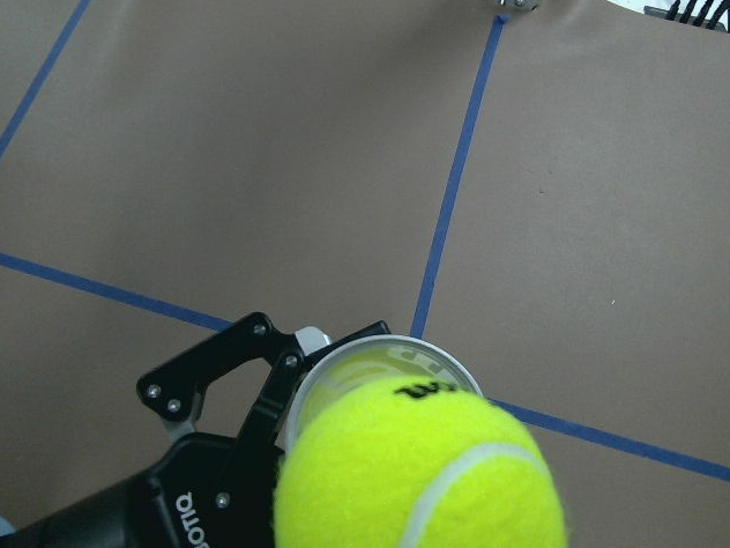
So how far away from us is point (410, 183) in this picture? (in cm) In camera coordinates, point (410, 183) has a depth of 45.8 centimetres.
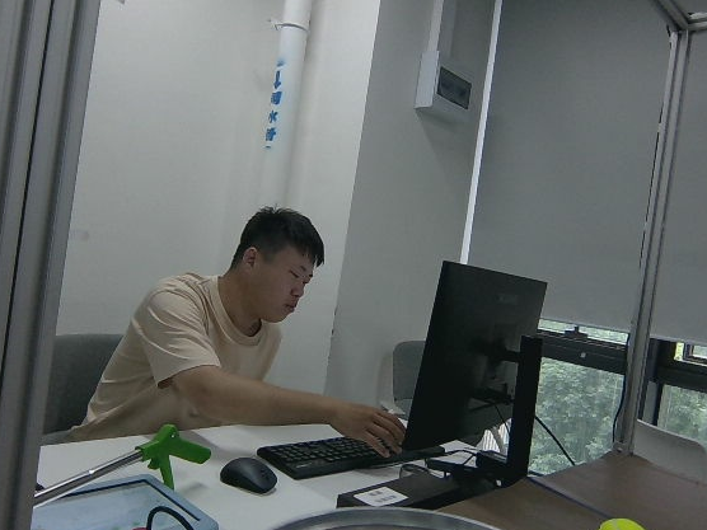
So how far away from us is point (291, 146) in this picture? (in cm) In camera coordinates, point (291, 146) has a depth of 252.8 centimetres.
